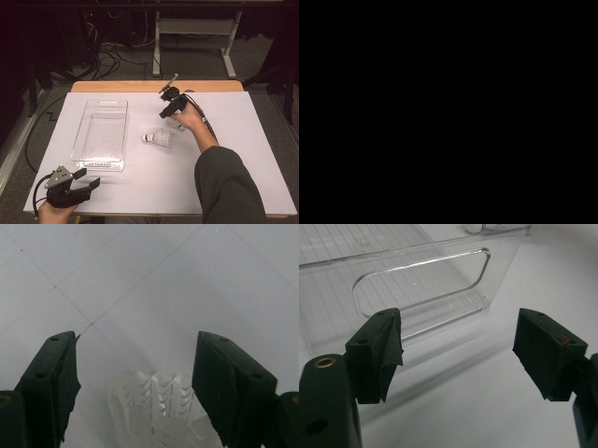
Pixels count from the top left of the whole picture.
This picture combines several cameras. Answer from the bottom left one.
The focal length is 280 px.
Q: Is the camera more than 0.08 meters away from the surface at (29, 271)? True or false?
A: True
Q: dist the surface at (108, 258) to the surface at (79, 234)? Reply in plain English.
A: 0.023 meters
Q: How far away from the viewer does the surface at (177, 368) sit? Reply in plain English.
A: The surface at (177, 368) sits about 0.155 meters away.
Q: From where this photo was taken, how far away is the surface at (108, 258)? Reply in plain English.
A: I'd estimate 0.162 meters.
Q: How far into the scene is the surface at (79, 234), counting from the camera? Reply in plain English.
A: 0.162 meters from the camera.
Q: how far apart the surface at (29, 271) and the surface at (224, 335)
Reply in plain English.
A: 0.117 meters
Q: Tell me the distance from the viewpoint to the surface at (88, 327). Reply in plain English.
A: 0.152 meters.
